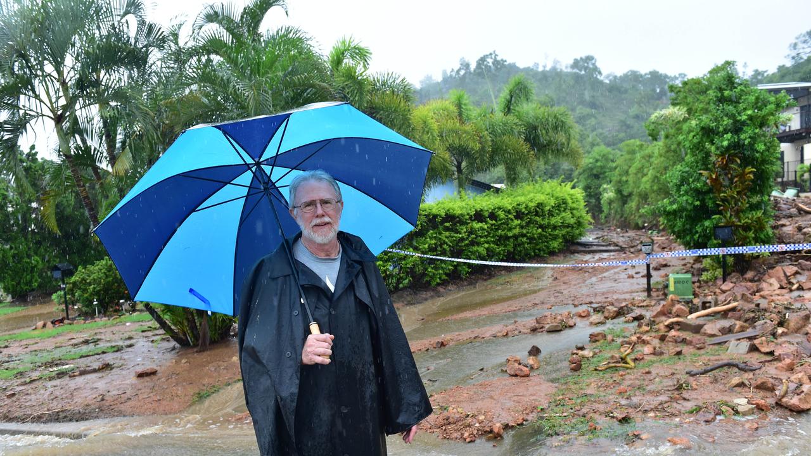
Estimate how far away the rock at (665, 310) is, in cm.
761.7
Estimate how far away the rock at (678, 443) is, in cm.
395.9
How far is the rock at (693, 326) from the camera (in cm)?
669.9
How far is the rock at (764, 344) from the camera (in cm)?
553.5
